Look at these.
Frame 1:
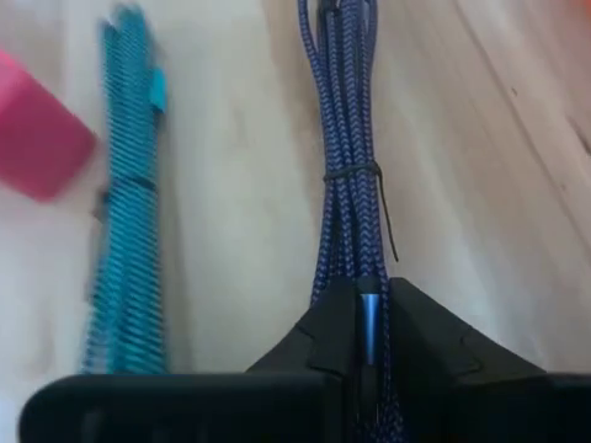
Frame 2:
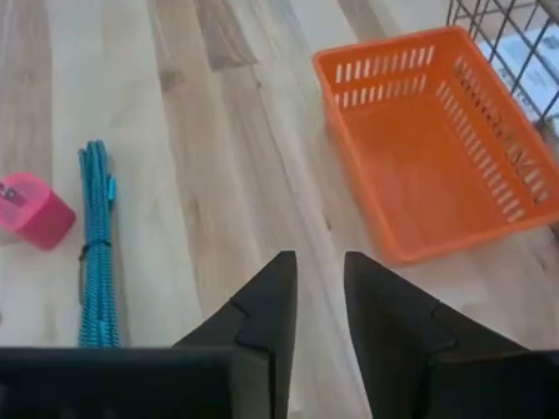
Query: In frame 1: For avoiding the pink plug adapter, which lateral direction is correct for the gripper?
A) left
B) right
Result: B) right
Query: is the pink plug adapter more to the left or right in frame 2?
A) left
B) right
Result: A) left
